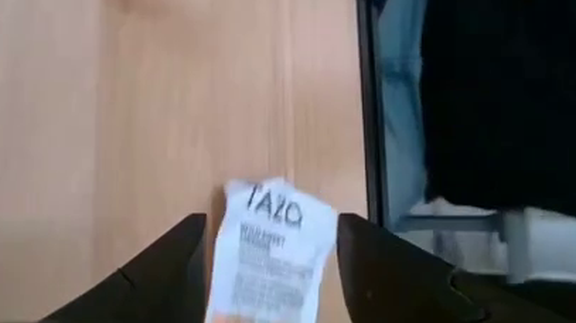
Input: Is the pointing axis of your fingers within 32 mm of the sachet located at (x=261, y=288)? Answer yes or no.
Output: no
Input: i need the depth for the sachet located at (x=261, y=288)
Output: 172 mm
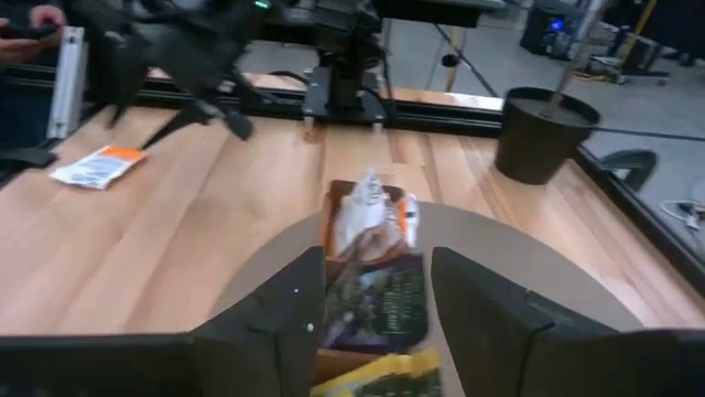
Input: i need the depth for the sachets located at (x=375, y=277)
Output: 253 mm
